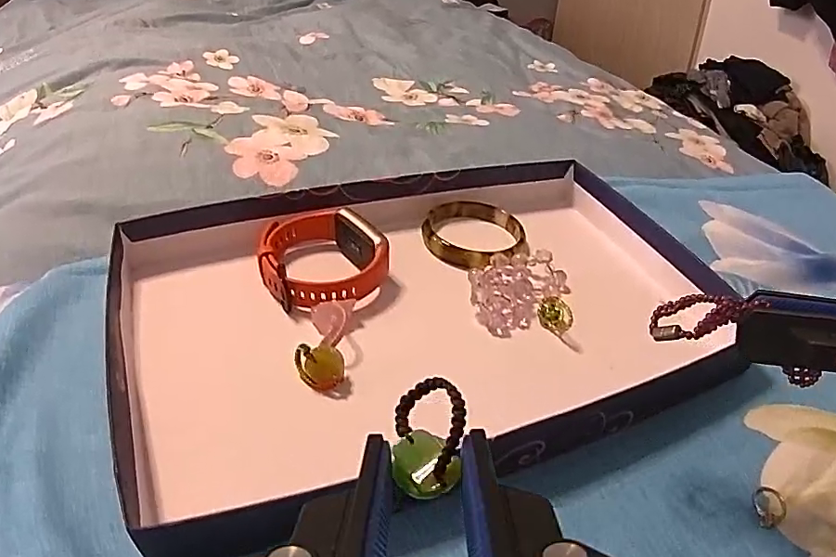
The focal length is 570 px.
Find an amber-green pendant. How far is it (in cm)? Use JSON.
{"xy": [413, 458], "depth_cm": 12.7}
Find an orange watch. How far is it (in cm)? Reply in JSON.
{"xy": [361, 244], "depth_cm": 29.8}
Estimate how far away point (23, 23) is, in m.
1.127
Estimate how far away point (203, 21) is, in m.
1.109
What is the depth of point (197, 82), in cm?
70.4
